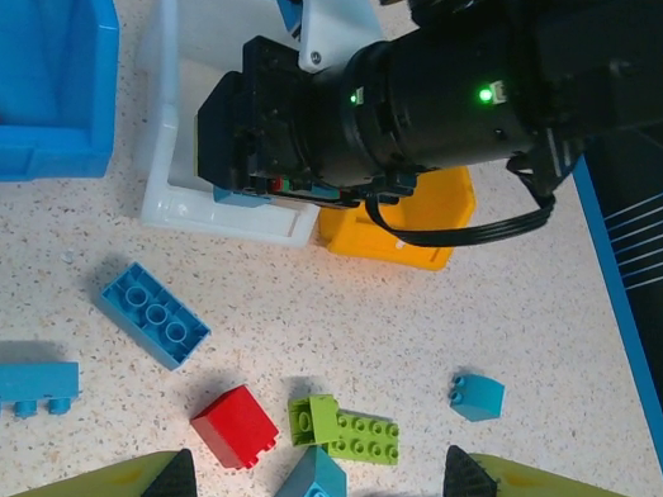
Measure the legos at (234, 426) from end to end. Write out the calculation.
Real size ≈ 4.4 cm
Edges: (215, 401), (259, 458)
Size in the image = √((259 - 215)² + (458 - 401)²) = 72 px
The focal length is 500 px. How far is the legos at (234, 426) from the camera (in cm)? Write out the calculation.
Distance = focal length · real size / size in the image = 500 · 4.4 / 72 = 30.6 cm
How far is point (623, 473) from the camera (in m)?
0.54
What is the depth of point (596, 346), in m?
0.59
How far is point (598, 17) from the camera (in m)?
0.13
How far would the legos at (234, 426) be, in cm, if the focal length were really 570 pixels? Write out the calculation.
Distance = focal length · real size / size in the image = 570 · 4.4 / 72 = 34.8 cm
